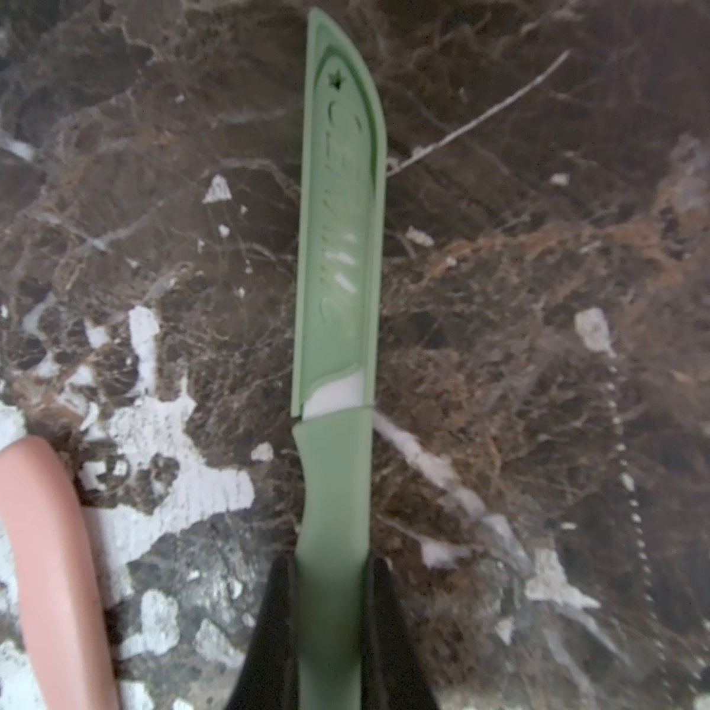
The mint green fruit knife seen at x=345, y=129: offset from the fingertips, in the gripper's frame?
right 3 millimetres, up 91 millimetres, forward 41 millimetres
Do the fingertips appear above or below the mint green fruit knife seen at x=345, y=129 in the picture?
below
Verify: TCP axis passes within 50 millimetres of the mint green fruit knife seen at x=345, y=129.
no
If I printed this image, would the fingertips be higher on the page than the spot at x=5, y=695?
yes
